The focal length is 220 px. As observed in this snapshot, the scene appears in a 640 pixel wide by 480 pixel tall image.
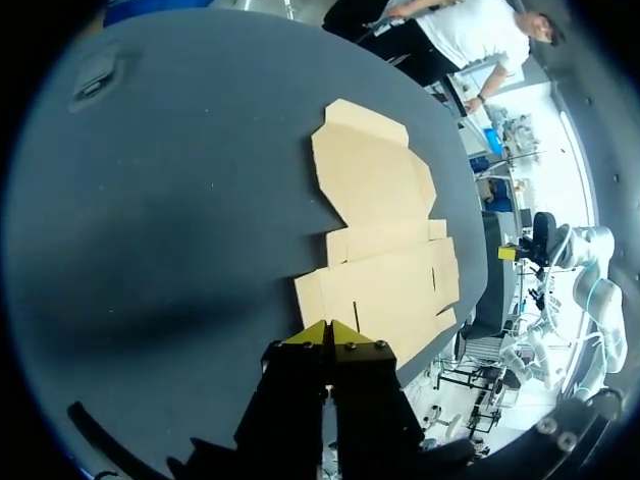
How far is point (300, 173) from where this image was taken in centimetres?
21.9

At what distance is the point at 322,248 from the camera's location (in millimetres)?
224

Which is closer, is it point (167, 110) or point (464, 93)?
point (167, 110)

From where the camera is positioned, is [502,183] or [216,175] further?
[502,183]

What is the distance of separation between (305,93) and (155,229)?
239 millimetres

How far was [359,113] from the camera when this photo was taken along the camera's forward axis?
0.27m

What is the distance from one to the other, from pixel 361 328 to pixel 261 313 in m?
0.12

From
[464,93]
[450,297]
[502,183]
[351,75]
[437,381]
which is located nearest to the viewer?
[351,75]

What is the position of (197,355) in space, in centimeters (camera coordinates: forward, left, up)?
(14.2, 10.6, -9.7)

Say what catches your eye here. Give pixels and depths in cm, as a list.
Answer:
- box blank (385, 240): 27.9 cm

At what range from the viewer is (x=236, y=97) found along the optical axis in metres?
0.18

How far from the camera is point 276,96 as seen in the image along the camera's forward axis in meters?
0.21

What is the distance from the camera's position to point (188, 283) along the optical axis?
0.15m

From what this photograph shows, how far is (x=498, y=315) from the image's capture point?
861mm

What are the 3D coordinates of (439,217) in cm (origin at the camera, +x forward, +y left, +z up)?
(38.5, -24.1, 4.7)

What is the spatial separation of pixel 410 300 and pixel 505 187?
418.1 cm

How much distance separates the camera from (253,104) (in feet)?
0.64

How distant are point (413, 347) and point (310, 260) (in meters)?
0.23
